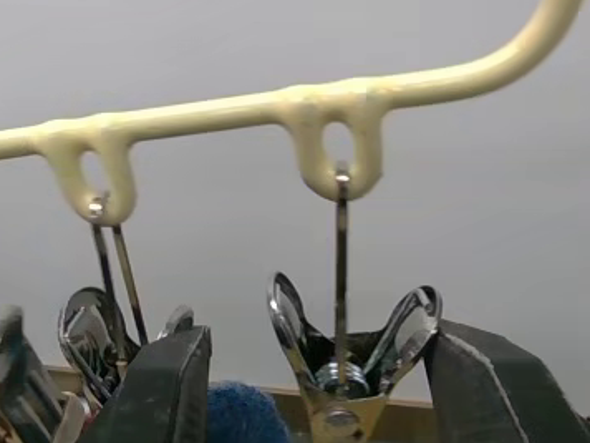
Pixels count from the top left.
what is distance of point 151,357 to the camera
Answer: Approx. 8.4 cm.
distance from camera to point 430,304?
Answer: Approx. 11.6 cm.
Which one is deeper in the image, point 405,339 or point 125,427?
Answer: Point 405,339.
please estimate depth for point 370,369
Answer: Approx. 12.1 cm.
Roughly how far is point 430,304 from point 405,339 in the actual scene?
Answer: Approx. 0.8 cm.
